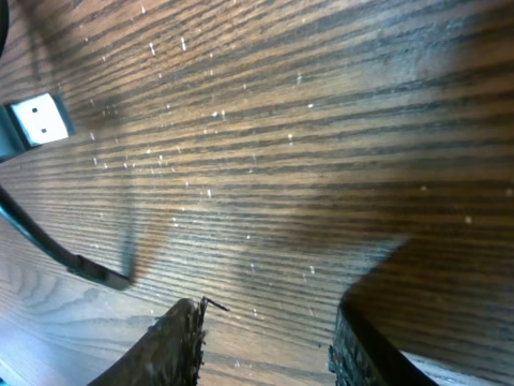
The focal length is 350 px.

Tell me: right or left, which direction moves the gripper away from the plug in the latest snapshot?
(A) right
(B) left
A

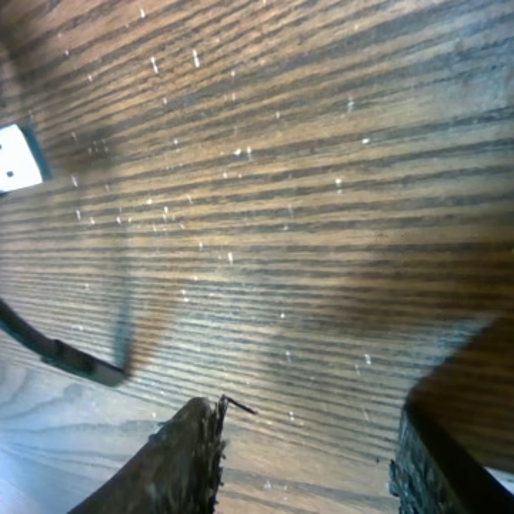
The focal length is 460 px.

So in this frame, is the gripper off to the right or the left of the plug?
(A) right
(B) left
A

